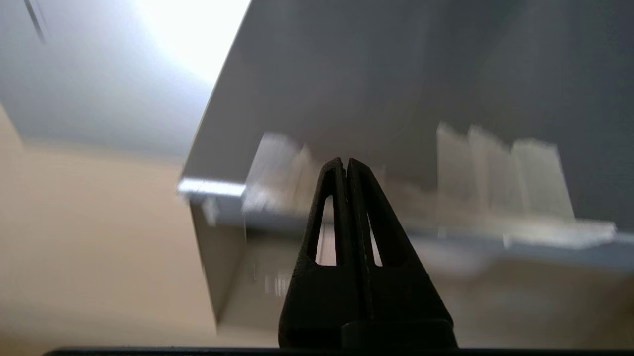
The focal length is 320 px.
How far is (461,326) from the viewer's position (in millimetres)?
1229

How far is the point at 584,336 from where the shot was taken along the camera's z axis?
1184mm

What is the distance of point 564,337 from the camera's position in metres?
1.210

